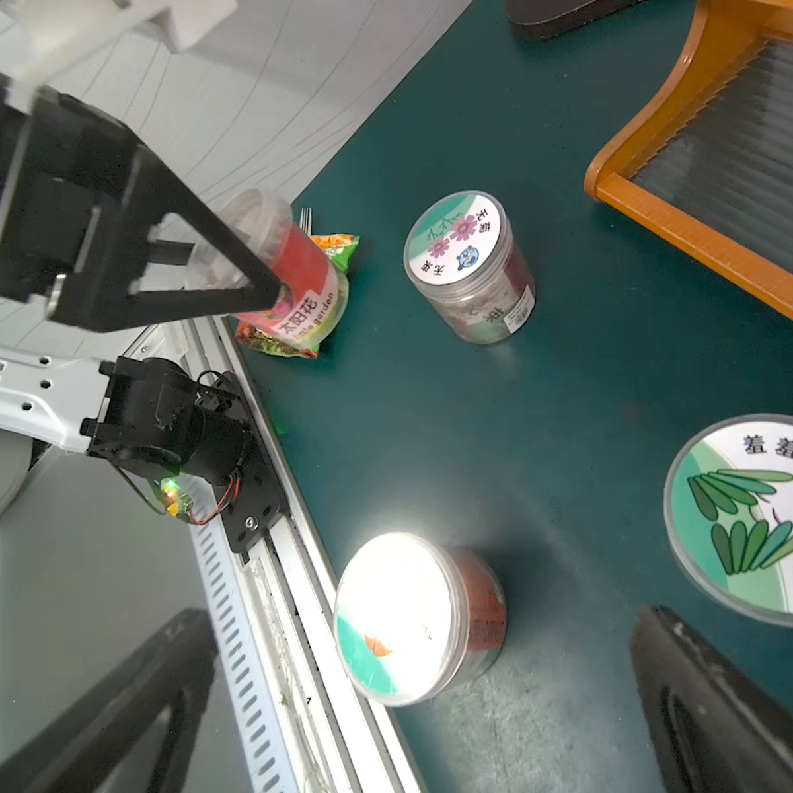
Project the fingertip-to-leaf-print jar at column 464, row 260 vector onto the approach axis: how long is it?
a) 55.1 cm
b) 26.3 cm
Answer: b
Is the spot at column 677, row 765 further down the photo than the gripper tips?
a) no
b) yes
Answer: b
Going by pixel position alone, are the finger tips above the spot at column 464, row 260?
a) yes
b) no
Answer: b
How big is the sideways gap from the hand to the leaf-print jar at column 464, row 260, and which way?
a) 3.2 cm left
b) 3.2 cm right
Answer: b
